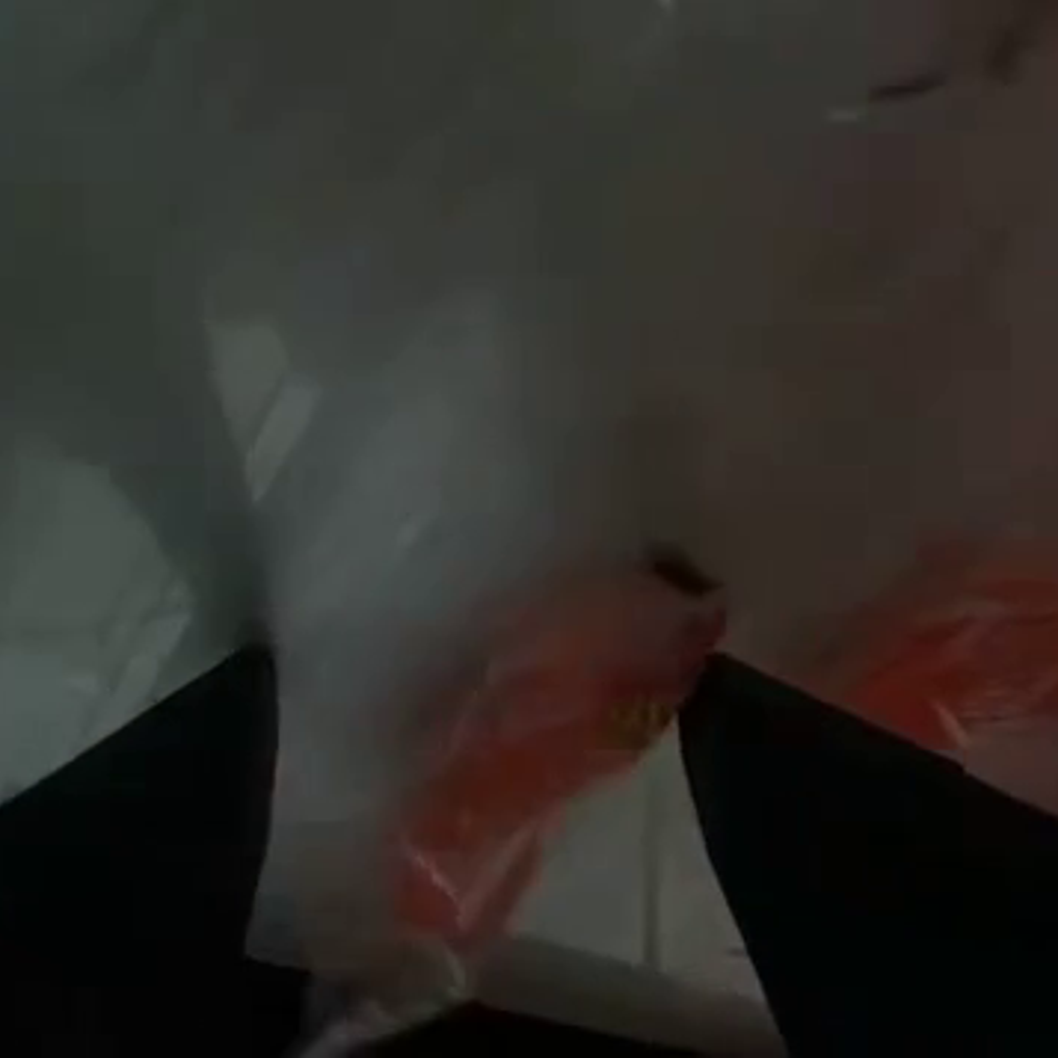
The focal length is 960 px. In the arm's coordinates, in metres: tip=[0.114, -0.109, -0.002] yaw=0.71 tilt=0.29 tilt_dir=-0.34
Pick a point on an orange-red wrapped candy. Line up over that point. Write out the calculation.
Orange-red wrapped candy: pixel (529, 745)
Spot straight below the gripper: (490, 700)
Gap right in the picture ≈ 0.005 m
Gap up in the picture ≈ -0.006 m
Picture right, in the arm's axes = (cos(yaw), sin(yaw)) = (cos(0.71), sin(0.71)) = (0.758, 0.652)
Picture up, in the arm's axes = (-sin(yaw), cos(yaw)) = (-0.652, 0.758)
Move = gap right × picture right + gap up × picture up = 0.005 × (0.758, 0.652) + (-0.006) × (-0.652, 0.758) = (0.008, -0.001) m
New position = tip + move = (0.114, -0.109) + (0.008, -0.001) = (0.122, -0.110) m
Distance to move = √(0.008² + (-0.001)²) = 0.008 m
Lined up to begin with (within 0.02 m)? 0.008 < 0.02, so yes
